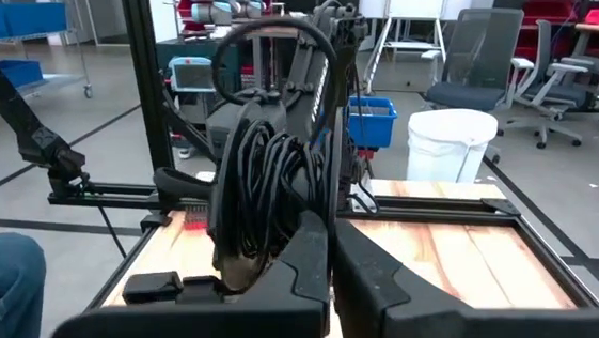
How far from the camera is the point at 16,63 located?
11.600 feet

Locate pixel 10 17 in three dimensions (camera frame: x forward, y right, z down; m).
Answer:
(3.264, -2.775, -1.447)

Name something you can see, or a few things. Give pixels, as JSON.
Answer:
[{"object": "cord", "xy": [264, 194]}]

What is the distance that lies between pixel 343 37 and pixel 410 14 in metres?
4.46

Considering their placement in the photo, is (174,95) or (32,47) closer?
(174,95)

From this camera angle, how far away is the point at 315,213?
0.378ft

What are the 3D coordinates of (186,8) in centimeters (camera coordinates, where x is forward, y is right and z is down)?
(348.9, -115.1, -163.0)

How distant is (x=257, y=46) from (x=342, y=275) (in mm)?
2430

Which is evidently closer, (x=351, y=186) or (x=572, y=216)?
(x=351, y=186)

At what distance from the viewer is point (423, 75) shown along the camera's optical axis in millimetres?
4885

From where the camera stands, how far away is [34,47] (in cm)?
512.7

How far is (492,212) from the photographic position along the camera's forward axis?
72.8cm

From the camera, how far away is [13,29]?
3.30 meters

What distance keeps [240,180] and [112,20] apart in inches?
266.79

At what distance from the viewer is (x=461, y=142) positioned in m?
1.67

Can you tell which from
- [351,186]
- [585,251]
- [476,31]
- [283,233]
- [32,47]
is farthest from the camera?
[32,47]

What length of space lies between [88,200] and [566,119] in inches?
175.50

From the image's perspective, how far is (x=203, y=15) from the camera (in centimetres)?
234.5
